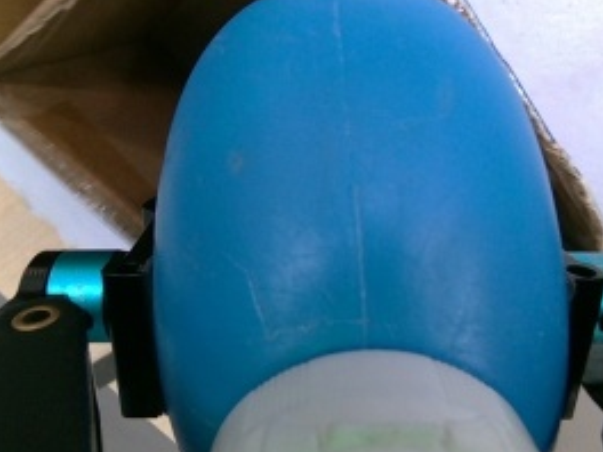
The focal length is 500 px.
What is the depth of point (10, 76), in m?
0.125
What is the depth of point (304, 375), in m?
0.062
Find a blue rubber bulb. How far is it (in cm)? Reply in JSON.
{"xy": [357, 220], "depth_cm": 6.8}
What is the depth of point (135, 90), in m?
0.190
